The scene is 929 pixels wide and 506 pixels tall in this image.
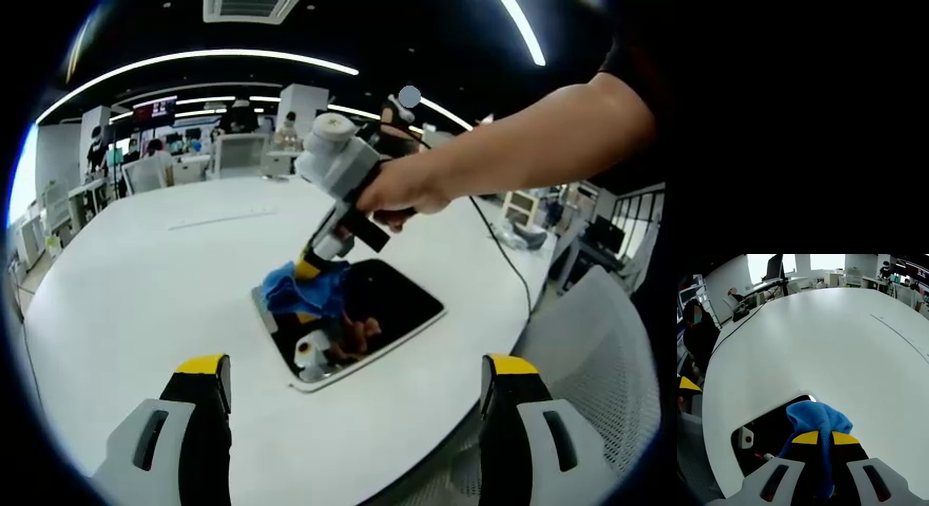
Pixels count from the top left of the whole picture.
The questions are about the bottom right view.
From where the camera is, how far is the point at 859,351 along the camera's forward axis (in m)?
0.194

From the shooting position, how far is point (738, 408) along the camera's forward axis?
17.3 centimetres

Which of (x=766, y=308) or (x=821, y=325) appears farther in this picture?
(x=766, y=308)

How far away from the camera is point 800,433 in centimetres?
11.4

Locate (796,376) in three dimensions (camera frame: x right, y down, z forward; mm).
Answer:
(-11, -6, 186)

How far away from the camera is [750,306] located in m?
1.694

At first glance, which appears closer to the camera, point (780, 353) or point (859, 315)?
point (780, 353)

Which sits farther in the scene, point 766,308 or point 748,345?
point 766,308

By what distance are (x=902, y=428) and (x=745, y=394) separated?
0.886 feet

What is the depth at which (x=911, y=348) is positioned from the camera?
0.179 meters

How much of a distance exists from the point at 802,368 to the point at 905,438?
0.210 m

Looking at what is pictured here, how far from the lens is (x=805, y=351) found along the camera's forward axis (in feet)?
0.703

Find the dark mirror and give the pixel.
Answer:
[769, 430]

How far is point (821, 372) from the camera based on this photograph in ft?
0.592

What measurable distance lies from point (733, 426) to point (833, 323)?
1.061 ft

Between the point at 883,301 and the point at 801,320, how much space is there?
52.4 centimetres

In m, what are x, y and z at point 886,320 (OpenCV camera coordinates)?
(0.268, -0.204, 0.254)

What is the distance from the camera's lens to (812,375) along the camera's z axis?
181 mm

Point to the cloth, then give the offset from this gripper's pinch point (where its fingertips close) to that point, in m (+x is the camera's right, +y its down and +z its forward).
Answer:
[819, 419], offset (-0.014, -0.014, -0.008)
